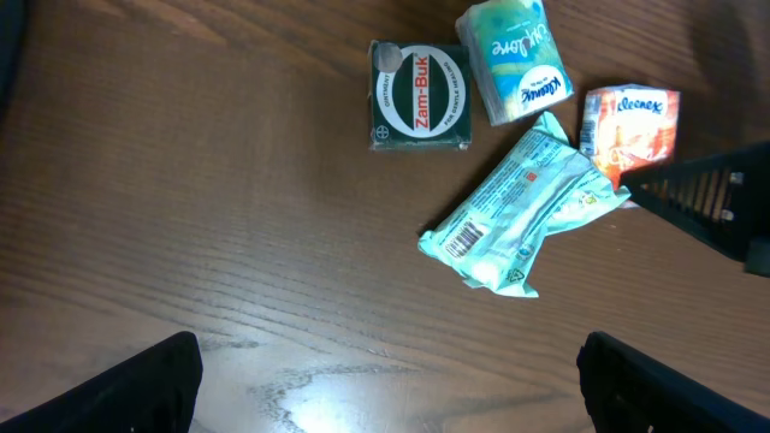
Q: Can you see if the barcode at (469, 236) is left of the fingertips? Yes or no?
A: No.
Q: What's the left-right and up-down distance between where the gripper is pointing and the green packet at (421, 72) (millimeters)? No need to be exact. Spell it out.
A: Right twenty millimetres, up forty-seven millimetres.
Q: the depth at the barcode at (469, 236) (millimeters)? No need to be exact. Spell it out.
A: Two hundred forty-four millimetres.
Q: Please tell me the depth of the green packet at (421, 72) as seen from the camera. In millimeters, please. No need to be exact. Spell it out.
A: Two hundred thirty-eight millimetres.
